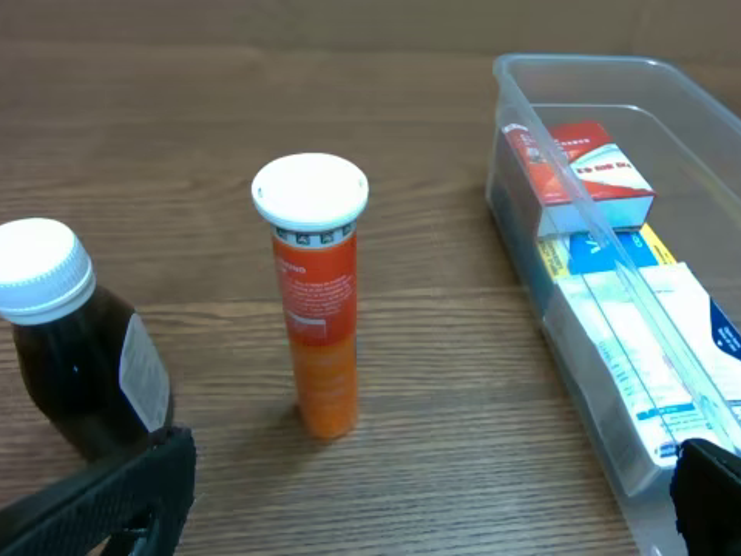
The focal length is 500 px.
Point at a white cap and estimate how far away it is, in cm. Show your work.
Location: (27, 261)
Opposite edges: (6, 224), (54, 319)
Apparent span = √((54 − 6)² + (319 − 224)²) = 106 px
True span ≈ 3.3 cm
Depth = focal length × true span / apparent span = 500 × 3.3 / 106 = 15.6 cm
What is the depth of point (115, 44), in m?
0.512
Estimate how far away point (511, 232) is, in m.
0.334
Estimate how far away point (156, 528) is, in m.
0.084
